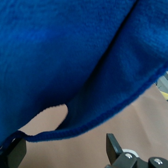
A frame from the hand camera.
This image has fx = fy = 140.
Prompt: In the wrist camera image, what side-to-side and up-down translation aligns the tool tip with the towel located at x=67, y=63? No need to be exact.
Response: 5 mm to the right, then 83 mm up

